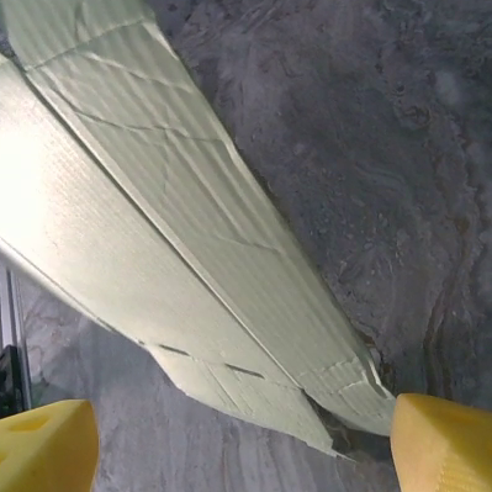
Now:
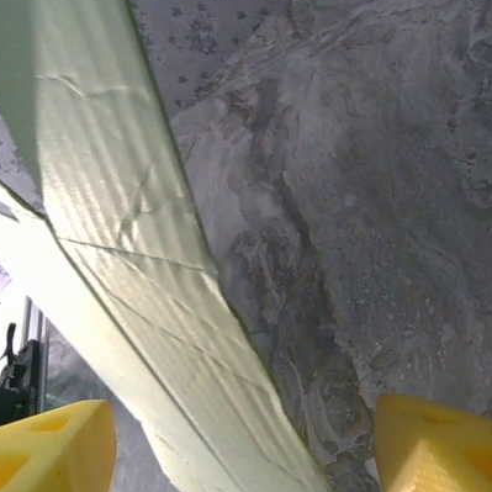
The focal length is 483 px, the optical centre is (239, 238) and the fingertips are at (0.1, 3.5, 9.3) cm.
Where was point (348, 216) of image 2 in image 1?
[300, 162]
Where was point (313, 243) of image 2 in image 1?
[272, 192]
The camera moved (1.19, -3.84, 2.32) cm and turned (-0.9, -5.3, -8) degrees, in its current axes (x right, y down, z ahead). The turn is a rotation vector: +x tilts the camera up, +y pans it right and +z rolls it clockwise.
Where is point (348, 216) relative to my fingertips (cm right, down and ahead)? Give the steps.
In image 1: (300, 162)
Lens distortion: small
Without the rotation = (300, 162) rotated by (0.9, 5.3, 8) degrees = (357, 165)
Shift in y = 165 − 216 = -51 px
Pixels from centre = 165 − 238 = -73 px
Depth = (focal length × move down − pixels from centre × move ahead) / shift = (483 × (-3.84) − (-73) × 2.32) / (-51) = (-1854.72 − (-169.36)) / (-51) = -1685.36 / (-51) = 33.0 cm
Right of the camera = (x − centre x) × depth / focal length = (348 − 239) × 33.0 / 483 = 7.4 cm
Down from the camera = (y − centre y) × depth / focal length = (216 − 238) × 33.0 / 483 = -1.5 cm
From the fingertips = (right, down, depth) − fingertips = (7.4, -1.5, 33.0) − (0.1, 3.5, 9.3) = (7.3, -5.0, 23.7) cm
Between the fingers? no
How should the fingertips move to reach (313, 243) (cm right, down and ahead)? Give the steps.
In image 1: (272, 192)
Lens distortion: small
Without the rotation = (272, 192) rotated by (0.9, 5.3, 8) degrees = (324, 192)
Shift in y = 192 − 243 = -51 px
Pixels from centre = 192 − 238 = -46 px
Depth = (focal length × move down − pixels from centre × move ahead) / shift = (483 × (-3.84) − (-46) × 2.32) / (-51) = (-1854.72 − (-106.72)) / (-51) = -1748 / (-51) = 34.3 cm
Right of the camera = (x − centre x) × depth / focal length = (313 − 239) × 34.3 / 483 = 5.3 cm
Down from the camera = (y − centre y) × depth / focal length = (243 − 238) × 34.3 / 483 = 0.4 cm
From the fingertips = (right, down, depth) − fingertips = (5.3, 0.4, 34.3) − (0.1, 3.5, 9.3) = (5.2, -3.1, 25.0) cm
Between the fingers? no
